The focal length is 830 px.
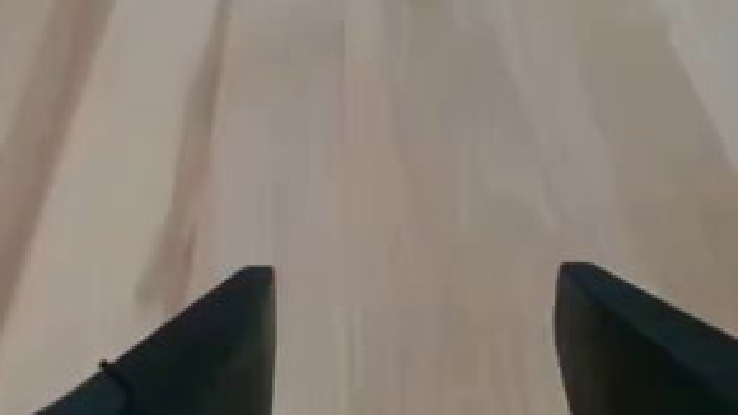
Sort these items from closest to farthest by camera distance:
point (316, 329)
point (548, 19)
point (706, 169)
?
point (316, 329), point (706, 169), point (548, 19)

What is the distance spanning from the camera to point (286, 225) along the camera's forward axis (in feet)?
0.837

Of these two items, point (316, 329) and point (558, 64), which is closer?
point (316, 329)

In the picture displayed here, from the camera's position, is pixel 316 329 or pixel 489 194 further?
pixel 489 194

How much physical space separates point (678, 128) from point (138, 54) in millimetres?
202

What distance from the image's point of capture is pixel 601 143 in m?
0.300

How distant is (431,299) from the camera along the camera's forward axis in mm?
244

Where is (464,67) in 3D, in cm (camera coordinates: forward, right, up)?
(32.1, 3.7, 5.5)

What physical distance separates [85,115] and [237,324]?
0.700ft

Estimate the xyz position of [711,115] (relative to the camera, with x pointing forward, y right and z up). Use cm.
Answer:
(31.8, 13.0, 3.5)

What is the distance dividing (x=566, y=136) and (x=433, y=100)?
0.049 meters

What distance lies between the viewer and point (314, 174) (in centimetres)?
27.1

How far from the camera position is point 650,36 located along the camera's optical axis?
0.350 m

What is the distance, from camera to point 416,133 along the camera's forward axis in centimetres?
29.1

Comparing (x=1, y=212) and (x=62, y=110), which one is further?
(x=62, y=110)

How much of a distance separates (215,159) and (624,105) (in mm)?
156

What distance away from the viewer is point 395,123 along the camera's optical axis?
294mm

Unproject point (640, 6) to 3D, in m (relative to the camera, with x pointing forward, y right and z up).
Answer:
(0.367, 0.120, 0.089)

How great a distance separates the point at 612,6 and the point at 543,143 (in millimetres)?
105

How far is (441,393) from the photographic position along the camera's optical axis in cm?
22.3

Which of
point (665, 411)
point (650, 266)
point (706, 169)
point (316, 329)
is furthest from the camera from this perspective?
point (706, 169)

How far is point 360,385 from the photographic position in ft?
0.728

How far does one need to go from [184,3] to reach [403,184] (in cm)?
12.5
